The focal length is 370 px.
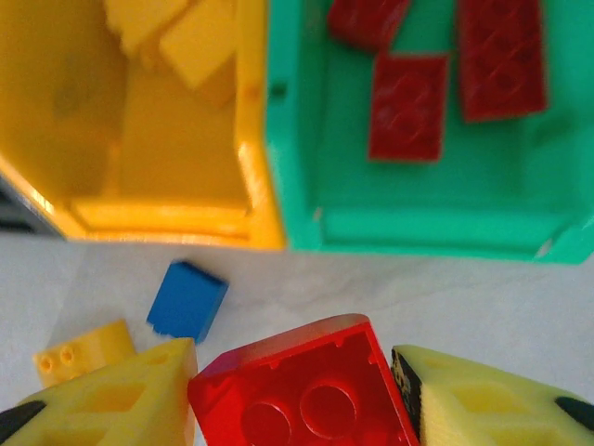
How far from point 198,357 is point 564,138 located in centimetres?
15.6

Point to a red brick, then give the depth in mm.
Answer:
[302,410], 74 mm

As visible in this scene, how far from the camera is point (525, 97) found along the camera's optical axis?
0.15 m

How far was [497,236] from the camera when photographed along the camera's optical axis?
14.4 centimetres

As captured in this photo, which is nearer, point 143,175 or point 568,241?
point 568,241

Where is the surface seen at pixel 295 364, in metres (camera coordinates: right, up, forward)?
(0.001, -0.029, 0.076)

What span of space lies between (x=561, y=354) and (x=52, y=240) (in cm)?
29.6

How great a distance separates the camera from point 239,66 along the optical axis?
0.12 meters

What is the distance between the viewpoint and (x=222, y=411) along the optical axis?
0.07 metres

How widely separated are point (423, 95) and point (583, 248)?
0.09m

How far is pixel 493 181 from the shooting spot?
0.580 ft

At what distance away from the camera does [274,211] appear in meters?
0.15

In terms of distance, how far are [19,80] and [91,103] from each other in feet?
0.13

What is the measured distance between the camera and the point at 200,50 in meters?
0.17

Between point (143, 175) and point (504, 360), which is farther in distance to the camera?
point (143, 175)

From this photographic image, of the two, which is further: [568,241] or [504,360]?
[504,360]

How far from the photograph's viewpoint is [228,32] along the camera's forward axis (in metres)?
0.17

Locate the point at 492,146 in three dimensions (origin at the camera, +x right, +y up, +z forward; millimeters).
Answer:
(98, 38, 177)
